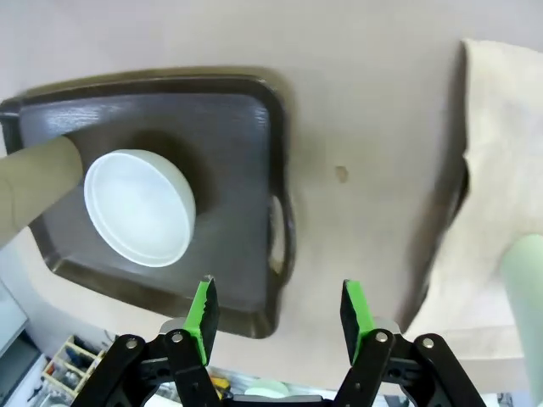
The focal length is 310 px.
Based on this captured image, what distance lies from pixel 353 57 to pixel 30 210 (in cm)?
32.1

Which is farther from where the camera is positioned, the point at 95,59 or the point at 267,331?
the point at 267,331

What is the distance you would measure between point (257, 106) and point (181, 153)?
8.6 cm

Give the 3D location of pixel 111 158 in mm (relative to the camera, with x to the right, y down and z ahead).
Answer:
(-138, -44, 238)

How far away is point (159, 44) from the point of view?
9.07 inches

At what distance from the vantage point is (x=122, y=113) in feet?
0.875

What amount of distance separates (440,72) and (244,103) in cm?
15.8

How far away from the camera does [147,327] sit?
452 mm

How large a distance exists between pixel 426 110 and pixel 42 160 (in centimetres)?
35.5

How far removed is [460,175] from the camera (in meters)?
0.227

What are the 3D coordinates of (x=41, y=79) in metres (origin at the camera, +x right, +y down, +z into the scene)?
(-0.276, -0.156, 0.270)

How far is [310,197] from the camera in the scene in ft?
0.891

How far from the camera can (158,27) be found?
22.3 cm

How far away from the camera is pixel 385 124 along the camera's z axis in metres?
0.225

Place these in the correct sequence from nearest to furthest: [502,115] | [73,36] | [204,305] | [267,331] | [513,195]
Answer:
[204,305]
[502,115]
[513,195]
[73,36]
[267,331]

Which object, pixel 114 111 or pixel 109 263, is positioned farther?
pixel 109 263

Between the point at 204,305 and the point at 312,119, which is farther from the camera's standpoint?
the point at 312,119

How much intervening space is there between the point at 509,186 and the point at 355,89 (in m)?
0.156

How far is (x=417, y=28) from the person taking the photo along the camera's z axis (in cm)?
18.2

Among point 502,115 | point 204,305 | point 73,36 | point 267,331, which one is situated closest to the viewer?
point 204,305

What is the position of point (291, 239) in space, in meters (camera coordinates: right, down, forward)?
(0.016, 0.024, 0.256)

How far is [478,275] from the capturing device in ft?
0.849

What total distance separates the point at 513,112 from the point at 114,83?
12.73 inches
